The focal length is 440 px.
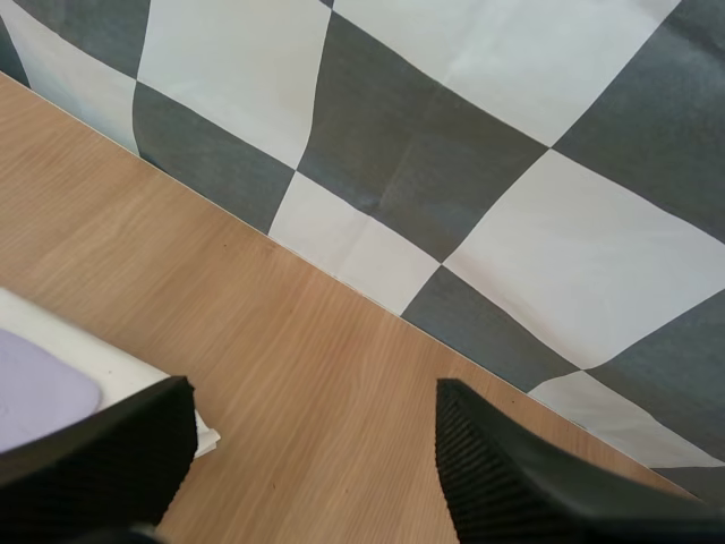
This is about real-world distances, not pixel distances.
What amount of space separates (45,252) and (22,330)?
122mm

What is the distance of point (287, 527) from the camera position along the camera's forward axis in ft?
1.009

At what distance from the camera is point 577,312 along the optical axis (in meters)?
0.350

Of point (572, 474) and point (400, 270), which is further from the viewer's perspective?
point (400, 270)

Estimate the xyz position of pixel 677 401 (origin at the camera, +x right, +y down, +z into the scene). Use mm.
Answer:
(259, 104, 360)

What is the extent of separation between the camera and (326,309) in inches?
16.42

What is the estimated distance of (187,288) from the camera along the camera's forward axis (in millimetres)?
376

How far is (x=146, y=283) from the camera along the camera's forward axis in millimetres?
365

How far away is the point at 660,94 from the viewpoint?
0.224m

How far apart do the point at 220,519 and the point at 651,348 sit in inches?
13.49

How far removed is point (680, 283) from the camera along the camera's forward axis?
0.298m

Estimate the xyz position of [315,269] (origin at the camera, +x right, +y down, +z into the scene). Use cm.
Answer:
(-4.9, -0.7, 43.8)

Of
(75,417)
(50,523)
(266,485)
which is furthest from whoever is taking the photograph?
(266,485)

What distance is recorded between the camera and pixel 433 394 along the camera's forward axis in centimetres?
41.0

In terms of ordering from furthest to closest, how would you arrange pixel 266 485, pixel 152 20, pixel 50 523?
pixel 152 20
pixel 266 485
pixel 50 523

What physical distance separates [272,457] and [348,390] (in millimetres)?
85

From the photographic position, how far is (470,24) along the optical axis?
0.776 feet

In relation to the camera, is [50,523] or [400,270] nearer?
[50,523]

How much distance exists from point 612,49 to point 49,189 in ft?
1.410

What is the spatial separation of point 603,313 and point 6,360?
39.5 cm

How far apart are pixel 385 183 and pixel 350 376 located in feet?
0.559

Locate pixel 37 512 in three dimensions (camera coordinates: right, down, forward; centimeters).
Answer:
(-4.8, 3.5, 6.4)
